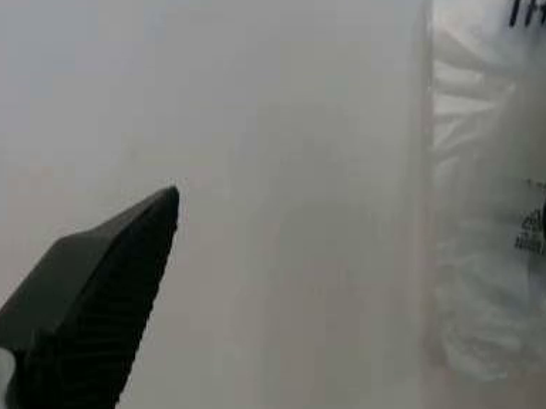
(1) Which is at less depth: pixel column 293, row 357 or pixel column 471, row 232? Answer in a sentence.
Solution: It's pixel column 471, row 232.
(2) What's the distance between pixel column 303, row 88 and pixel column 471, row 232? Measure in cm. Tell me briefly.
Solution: Approximately 20.1 centimeters.
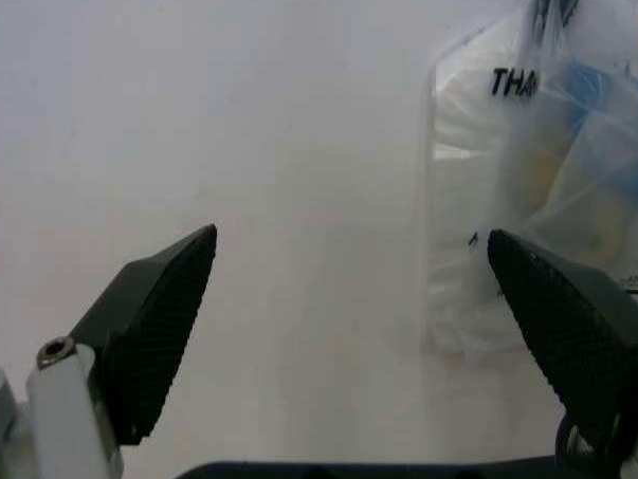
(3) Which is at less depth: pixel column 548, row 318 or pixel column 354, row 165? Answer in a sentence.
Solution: It's pixel column 548, row 318.
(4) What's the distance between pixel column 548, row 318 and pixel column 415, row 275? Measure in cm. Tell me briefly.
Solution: Approximately 40.1 centimeters.
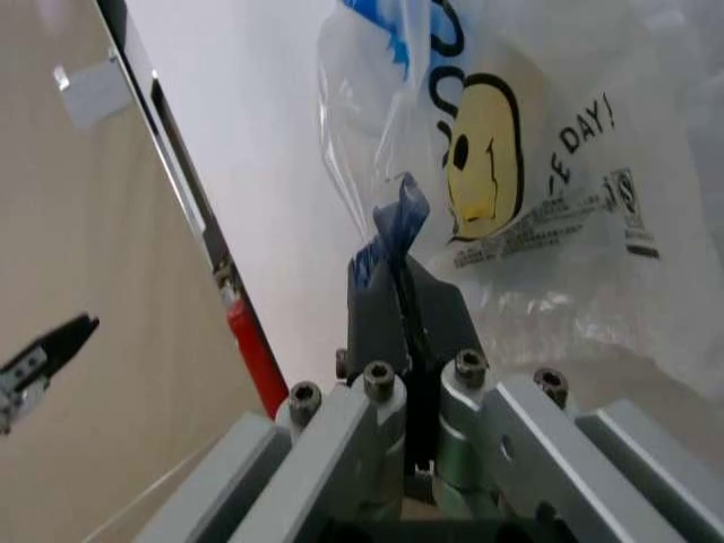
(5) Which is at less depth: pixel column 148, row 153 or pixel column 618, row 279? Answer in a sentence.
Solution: It's pixel column 618, row 279.
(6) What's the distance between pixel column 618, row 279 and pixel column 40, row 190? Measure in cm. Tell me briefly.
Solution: Approximately 230.1 centimeters.
